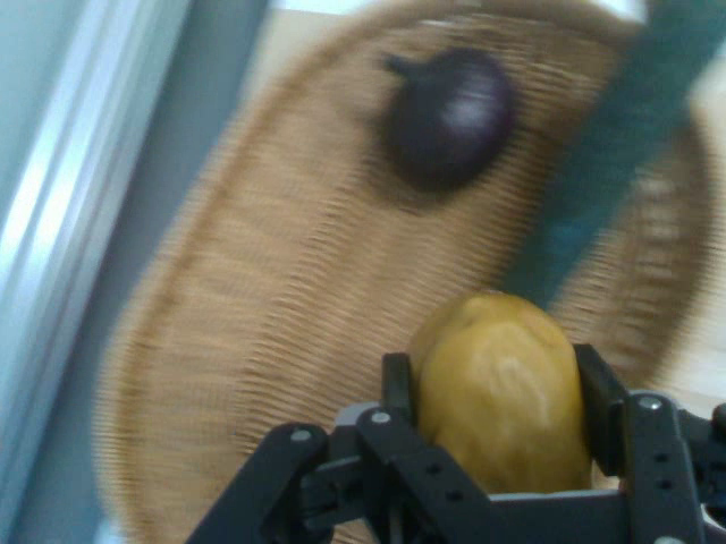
<question>A card covers exactly one half of the image, right or left. Which half must it be if the cucumber seen at (624, 160) is showing?</question>
<answer>Left.</answer>
<question>Putting the cucumber seen at (624, 160) and the onion seen at (449, 112) in a lunchbox without changing their sideways order in the image, on which side does the cucumber seen at (624, 160) end up: right or left?</question>
<answer>Right.</answer>
